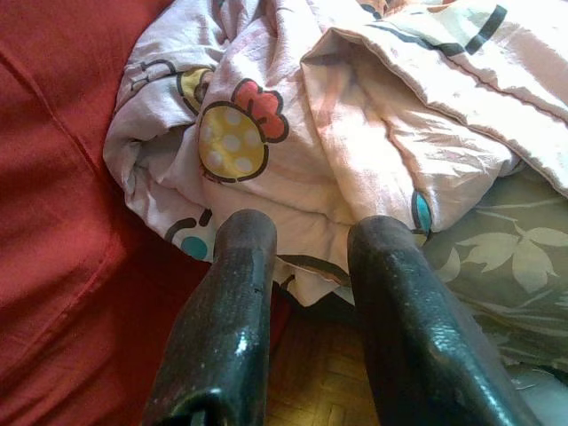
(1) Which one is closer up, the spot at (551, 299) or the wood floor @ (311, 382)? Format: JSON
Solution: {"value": "spot at (551, 299)"}
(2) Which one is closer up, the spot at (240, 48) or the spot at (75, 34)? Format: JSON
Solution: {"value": "spot at (75, 34)"}
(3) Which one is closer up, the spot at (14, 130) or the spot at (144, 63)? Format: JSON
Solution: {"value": "spot at (14, 130)"}
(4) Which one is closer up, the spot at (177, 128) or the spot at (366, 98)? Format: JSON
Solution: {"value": "spot at (366, 98)"}
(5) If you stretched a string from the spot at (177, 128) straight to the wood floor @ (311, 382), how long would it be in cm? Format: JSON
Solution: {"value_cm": 48.7}
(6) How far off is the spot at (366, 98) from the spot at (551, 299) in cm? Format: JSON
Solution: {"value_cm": 23.2}
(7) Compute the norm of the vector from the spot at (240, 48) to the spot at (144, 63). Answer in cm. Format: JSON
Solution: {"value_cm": 9.1}
